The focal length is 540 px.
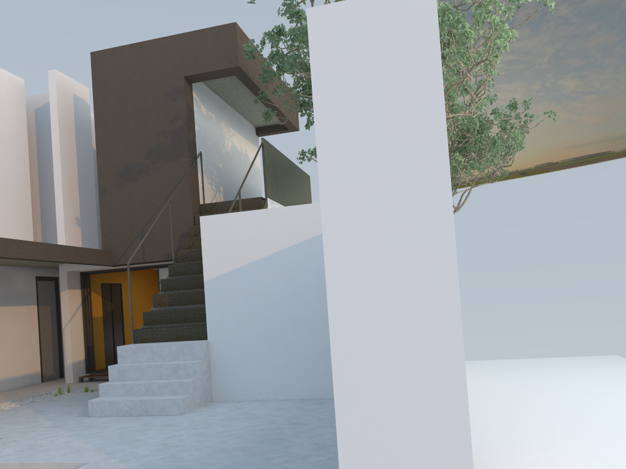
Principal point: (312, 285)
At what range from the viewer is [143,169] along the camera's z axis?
9.16 metres

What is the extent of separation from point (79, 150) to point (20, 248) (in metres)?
3.82

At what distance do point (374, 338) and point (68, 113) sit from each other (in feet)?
33.5

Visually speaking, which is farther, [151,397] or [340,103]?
[151,397]

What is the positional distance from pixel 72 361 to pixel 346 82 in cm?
927

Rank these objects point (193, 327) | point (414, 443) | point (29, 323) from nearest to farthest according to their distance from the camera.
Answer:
point (414, 443) → point (193, 327) → point (29, 323)

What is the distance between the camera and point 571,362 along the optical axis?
41.8ft

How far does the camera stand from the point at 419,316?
1958 millimetres

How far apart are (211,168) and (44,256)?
333 cm

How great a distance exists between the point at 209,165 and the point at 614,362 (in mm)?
9878

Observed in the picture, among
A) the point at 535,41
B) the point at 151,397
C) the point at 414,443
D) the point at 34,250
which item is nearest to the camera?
the point at 414,443

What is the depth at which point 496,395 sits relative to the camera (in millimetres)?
9451

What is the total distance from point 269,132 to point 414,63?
10.7 metres

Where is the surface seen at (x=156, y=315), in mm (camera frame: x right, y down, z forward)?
(-2082, 398, 7166)

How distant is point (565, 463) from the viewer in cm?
561

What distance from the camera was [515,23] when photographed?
1803 cm

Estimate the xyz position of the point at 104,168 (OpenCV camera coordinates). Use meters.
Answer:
(-3.62, -2.02, 9.35)

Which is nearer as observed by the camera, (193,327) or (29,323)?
(193,327)

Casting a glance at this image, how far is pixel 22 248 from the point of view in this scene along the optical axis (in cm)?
739

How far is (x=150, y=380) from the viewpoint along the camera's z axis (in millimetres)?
6305

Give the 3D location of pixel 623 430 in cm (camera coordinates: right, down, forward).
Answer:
(385, 180, 668)

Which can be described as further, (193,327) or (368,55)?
(193,327)

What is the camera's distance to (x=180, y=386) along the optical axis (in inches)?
236
